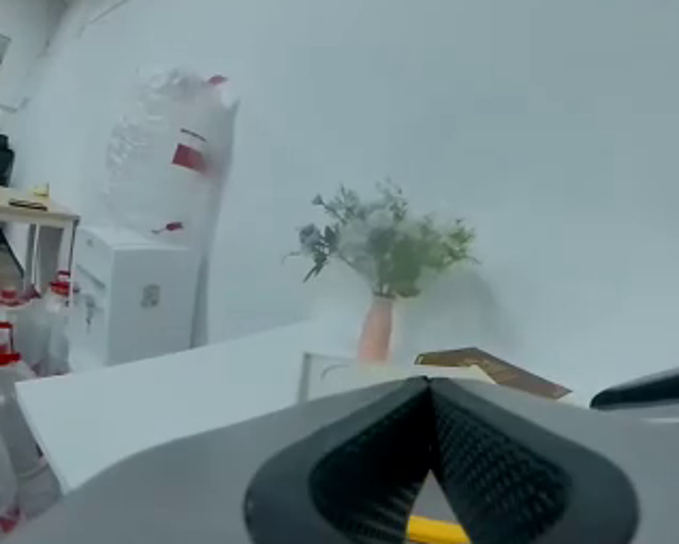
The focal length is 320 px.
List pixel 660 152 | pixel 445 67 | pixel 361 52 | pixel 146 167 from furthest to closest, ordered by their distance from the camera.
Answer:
pixel 146 167
pixel 361 52
pixel 445 67
pixel 660 152

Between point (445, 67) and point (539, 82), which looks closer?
point (539, 82)

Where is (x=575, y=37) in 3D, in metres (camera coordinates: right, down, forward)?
(0.504, -0.523, 0.467)

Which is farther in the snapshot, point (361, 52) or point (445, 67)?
point (361, 52)

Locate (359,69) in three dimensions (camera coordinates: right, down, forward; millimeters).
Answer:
(31, -528, 746)

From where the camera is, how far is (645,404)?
4.75 inches

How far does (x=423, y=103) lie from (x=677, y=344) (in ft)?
2.557

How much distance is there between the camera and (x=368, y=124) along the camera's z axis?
73.8 cm

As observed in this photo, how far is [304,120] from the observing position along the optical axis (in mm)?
836

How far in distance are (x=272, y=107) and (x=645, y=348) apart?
1129 millimetres

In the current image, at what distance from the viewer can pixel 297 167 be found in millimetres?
848

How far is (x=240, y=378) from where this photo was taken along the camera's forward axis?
1.599ft

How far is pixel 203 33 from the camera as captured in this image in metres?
1.104

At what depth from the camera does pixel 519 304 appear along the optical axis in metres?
0.590

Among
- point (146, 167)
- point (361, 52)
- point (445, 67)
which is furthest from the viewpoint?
point (146, 167)

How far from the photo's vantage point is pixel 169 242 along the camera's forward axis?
95.7 cm

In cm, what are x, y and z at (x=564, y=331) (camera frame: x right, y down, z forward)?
(44.0, 13.8, 54.6)

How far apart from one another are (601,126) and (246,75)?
1.044 metres

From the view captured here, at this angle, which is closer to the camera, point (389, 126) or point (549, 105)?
point (549, 105)

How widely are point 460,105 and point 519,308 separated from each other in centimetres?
47.1

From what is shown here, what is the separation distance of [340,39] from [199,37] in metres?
0.741

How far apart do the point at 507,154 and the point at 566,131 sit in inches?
5.54

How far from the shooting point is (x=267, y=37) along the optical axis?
3.003 ft
